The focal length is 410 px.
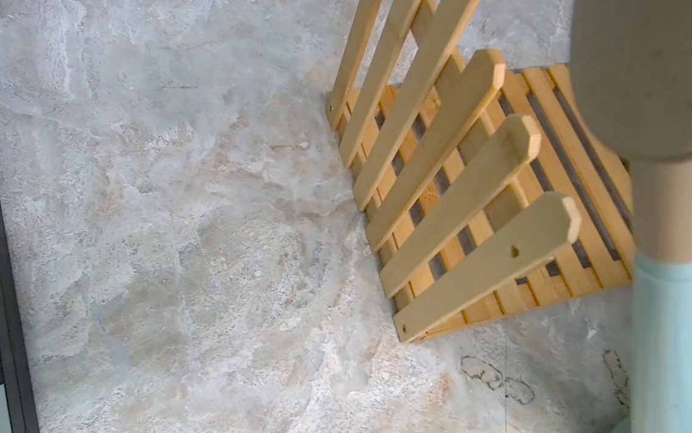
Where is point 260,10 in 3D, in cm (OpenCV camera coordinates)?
(-8.9, -19.0, 43.4)

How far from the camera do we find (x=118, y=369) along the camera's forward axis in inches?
9.78

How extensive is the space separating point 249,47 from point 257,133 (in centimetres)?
9.5

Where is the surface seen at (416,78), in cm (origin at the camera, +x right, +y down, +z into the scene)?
(3.8, -7.1, 25.6)

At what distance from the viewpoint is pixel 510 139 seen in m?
0.193

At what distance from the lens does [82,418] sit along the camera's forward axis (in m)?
0.229

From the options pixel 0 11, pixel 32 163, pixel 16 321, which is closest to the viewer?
pixel 16 321

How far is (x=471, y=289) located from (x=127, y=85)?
1.054ft

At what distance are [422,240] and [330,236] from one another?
0.302 ft

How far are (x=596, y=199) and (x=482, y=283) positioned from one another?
24.5cm

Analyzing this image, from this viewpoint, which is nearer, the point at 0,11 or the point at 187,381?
the point at 187,381

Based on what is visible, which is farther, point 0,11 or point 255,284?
point 0,11

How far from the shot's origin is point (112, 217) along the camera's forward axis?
296mm

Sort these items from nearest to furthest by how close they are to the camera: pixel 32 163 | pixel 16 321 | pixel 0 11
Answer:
pixel 16 321
pixel 32 163
pixel 0 11

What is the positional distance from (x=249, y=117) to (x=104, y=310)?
0.196 meters

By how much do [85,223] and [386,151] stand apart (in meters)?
0.227

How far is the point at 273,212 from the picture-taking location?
334 millimetres

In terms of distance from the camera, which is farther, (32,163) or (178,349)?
(32,163)

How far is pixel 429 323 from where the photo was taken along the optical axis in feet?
0.885

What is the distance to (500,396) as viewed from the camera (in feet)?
1.022

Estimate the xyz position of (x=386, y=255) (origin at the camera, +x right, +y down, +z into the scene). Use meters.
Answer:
(0.029, 0.031, 0.330)

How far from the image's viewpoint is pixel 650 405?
0.767ft

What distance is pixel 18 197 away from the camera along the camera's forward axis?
0.929 feet
